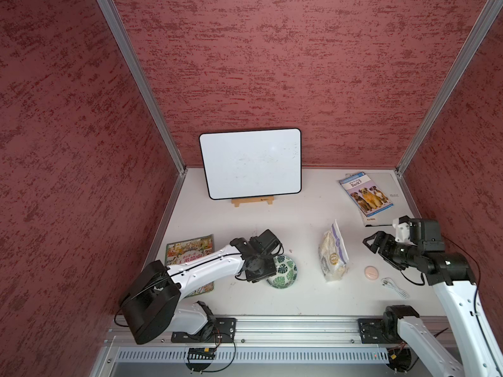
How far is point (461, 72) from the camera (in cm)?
85.8
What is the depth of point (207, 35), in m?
0.79
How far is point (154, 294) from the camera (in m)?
0.47
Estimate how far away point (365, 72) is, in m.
0.88
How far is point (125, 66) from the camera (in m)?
0.83
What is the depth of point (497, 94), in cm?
72.0
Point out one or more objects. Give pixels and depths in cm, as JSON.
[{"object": "clear oats bag", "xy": [334, 258], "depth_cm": 76.7}, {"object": "white dry-erase board", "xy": [242, 164], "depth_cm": 97.5}, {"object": "dog picture book", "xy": [371, 201], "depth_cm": 106.4}, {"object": "small wooden easel", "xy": [270, 199], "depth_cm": 106.9}, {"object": "round pink lid", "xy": [371, 272], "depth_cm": 87.1}]
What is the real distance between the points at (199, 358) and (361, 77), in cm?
114.7
